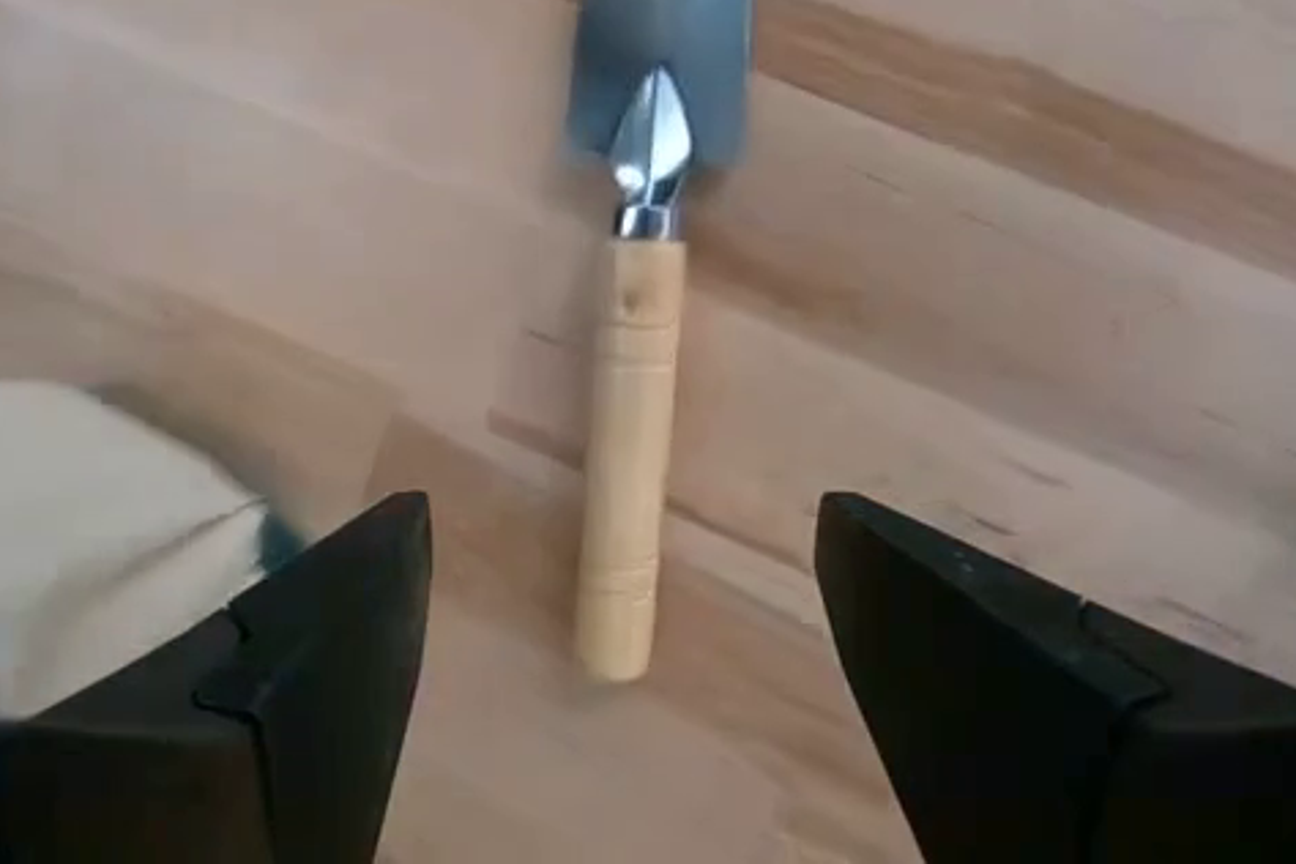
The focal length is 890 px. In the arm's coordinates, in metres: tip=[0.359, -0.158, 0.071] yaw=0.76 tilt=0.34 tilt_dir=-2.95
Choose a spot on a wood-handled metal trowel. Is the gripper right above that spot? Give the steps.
Wood-handled metal trowel: pixel (627, 400)
Spot straight below the gripper: (716, 394)
Offset right in the image ≈ -0.017 m
Offset up in the image ≈ 0.000 m
Image right, in the arm's axes = (cos(yaw), sin(yaw)) = (cos(0.76), sin(0.76)) = (0.725, 0.689)
Image up, in the arm's axes = (-sin(yaw), cos(yaw)) = (-0.689, 0.725)
Move = offset right * image right + offset up * image up = -0.017 * (0.725, 0.689) + 0.000 * (-0.689, 0.725) = (-0.012, -0.012) m
Goal = tip + move = (0.359, -0.158) + (-0.012, -0.012) = (0.347, -0.170) m
Distance to move = sqrt((-0.012)^2 + (-0.012)^2) = 0.017 m
Lined up (within 0.02 m)? 0.017 < 0.02, so yes
